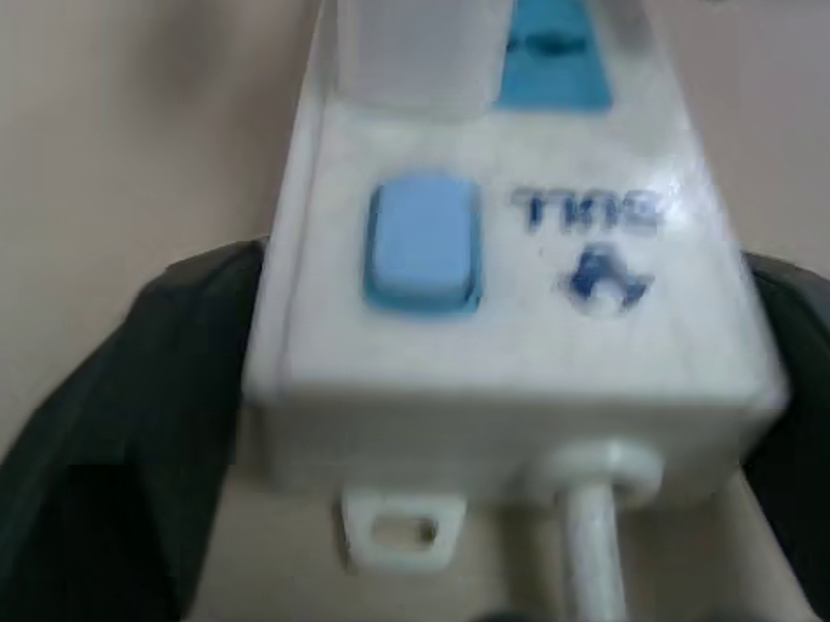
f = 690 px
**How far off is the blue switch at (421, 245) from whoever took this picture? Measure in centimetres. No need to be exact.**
8 centimetres.

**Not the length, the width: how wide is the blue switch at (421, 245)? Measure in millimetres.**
13 millimetres.

